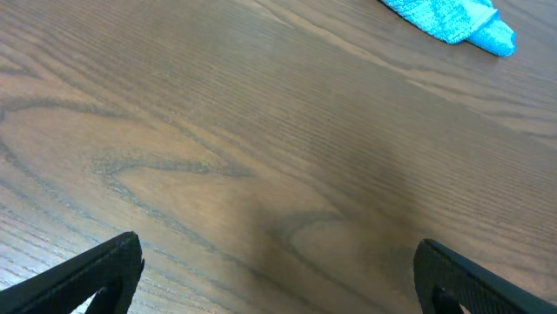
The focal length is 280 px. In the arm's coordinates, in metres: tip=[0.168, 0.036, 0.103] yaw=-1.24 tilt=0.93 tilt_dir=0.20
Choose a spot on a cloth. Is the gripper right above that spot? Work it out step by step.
Cloth: at (457, 21)
Spot straight below the gripper: (247, 283)
Error right in the picture ~ 0.239 m
Error up in the picture ~ 0.296 m
Picture right, in the arm's axes = (cos(yaw), sin(yaw)) = (cos(-1.24), sin(-1.24)) = (0.325, -0.946)
Picture up, in the arm's axes = (-sin(yaw), cos(yaw)) = (0.946, 0.325)
Move = error right * picture right + error up * picture up = 0.239 * (0.325, -0.946) + 0.296 * (0.946, 0.325) = (0.358, -0.130) m
New position = tip + move = (0.168, 0.036) + (0.358, -0.130) = (0.526, -0.094) m
Distance to move = sqrt(0.358**2 + (-0.130)**2) = 0.381 m
Lined up (within 0.02 m)? 0.381 >= 0.02, so no
